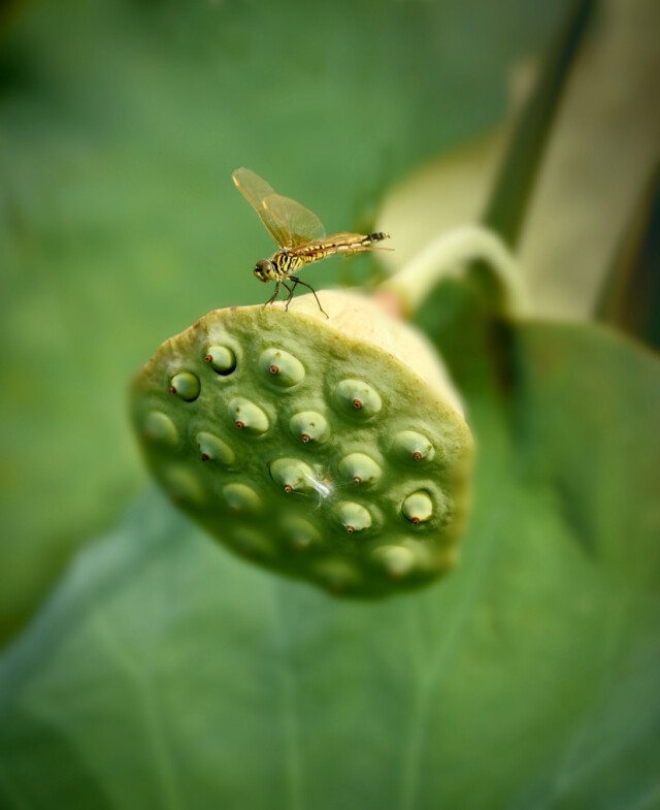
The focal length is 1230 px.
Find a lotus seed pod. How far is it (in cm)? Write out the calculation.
Pixel: (311, 443)
Edges: (154, 356), (463, 523)
Size in pixels = √((463 - 154)² + (523 - 356)²) = 351 px
True size ≈ 9.3 cm
Distance = focal length × true size / size in pixels = 1230 × 9.3 / 351 = 32.6 cm
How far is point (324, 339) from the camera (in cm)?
30.9
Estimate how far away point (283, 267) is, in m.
0.321
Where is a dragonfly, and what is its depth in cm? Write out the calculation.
Pixel: (294, 236)
Edges: (232, 179), (327, 257)
Size in pixels = √((327 - 232)² + (257 - 179)²) = 123 px
True size ≈ 3.3 cm
Distance = focal length × true size / size in pixels = 1230 × 3.3 / 123 = 33.0 cm
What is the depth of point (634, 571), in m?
0.434
